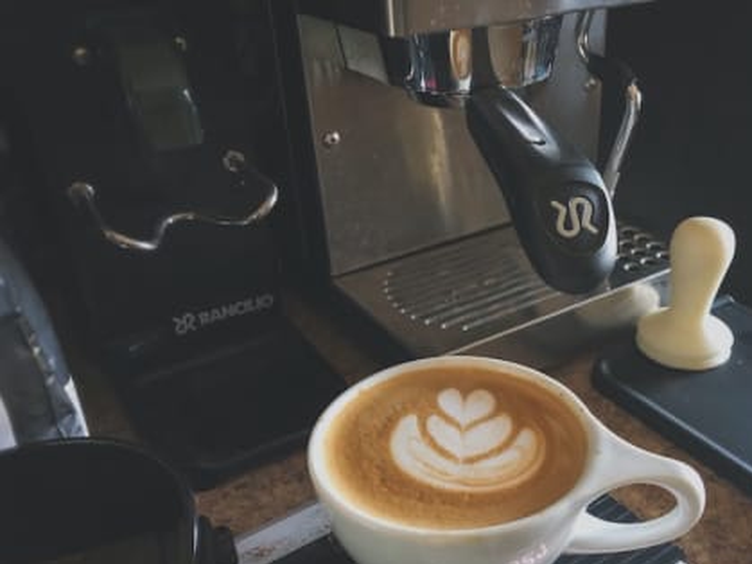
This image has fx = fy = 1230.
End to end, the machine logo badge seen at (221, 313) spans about 5.1 cm.
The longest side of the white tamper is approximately 7.5 cm.
